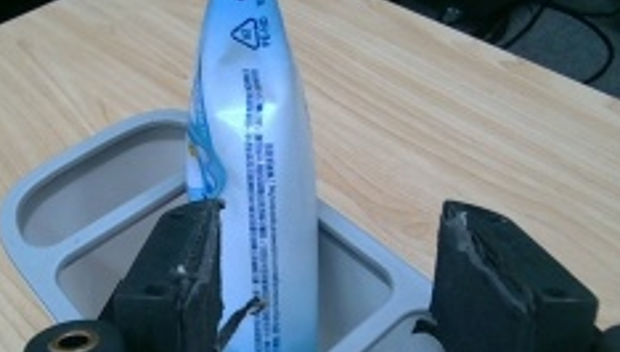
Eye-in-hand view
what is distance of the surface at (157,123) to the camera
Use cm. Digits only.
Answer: 19.5
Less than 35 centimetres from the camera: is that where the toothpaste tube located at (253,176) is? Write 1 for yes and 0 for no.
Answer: 1
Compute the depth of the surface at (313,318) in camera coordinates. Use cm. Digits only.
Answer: 15.8
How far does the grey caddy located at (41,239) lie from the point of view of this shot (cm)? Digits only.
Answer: 16.9
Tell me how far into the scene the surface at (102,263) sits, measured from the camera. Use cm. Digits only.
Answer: 16.8
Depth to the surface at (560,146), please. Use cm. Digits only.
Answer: 35.4
